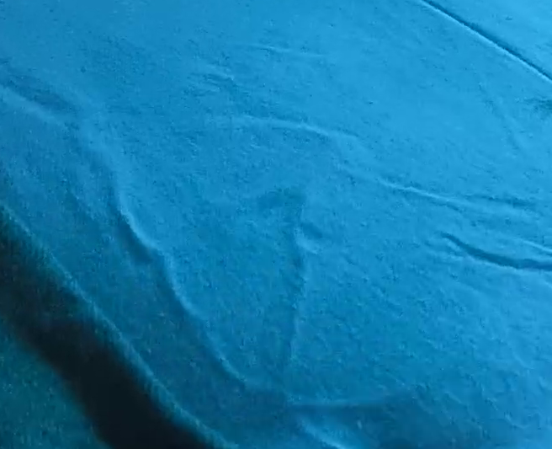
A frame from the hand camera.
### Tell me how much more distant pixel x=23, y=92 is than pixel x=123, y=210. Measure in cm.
Compared with pixel x=123, y=210, pixel x=23, y=92 is farther from the lens by 4.6 cm.

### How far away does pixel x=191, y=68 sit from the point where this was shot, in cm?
The range from the camera to pixel x=191, y=68 is 26.6 cm.

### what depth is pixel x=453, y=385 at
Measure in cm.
Seen from the camera, pixel x=453, y=385 lies at a depth of 16.9 cm.

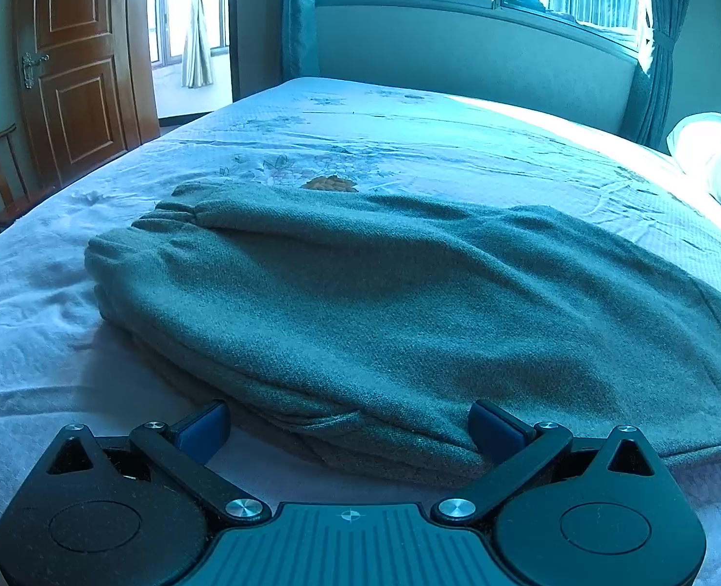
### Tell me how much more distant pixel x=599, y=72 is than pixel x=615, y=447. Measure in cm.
Compared with pixel x=615, y=447, pixel x=599, y=72 is farther from the lens by 114.9 cm.

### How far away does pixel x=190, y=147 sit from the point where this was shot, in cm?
The range from the camera to pixel x=190, y=147 is 47.3 cm.

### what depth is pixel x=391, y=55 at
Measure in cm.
Seen from the camera, pixel x=391, y=55 lies at a depth of 138.1 cm.

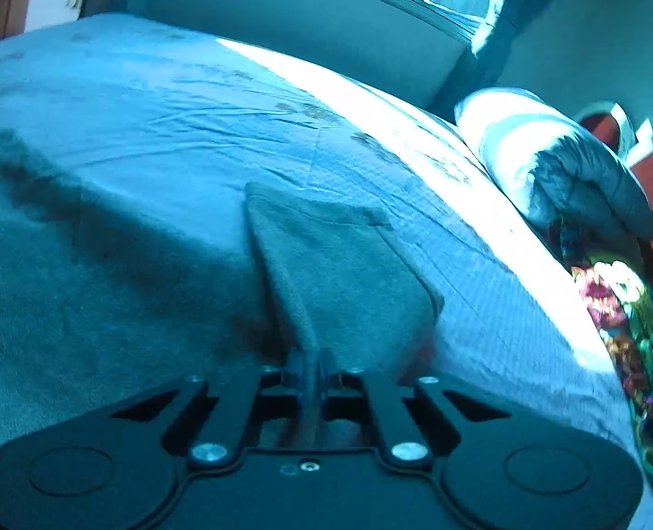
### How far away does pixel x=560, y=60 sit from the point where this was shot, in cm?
The range from the camera to pixel x=560, y=60 is 121.7 cm.

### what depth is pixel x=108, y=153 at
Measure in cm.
Seen from the camera, pixel x=108, y=153 lies at a depth of 24.9 cm.

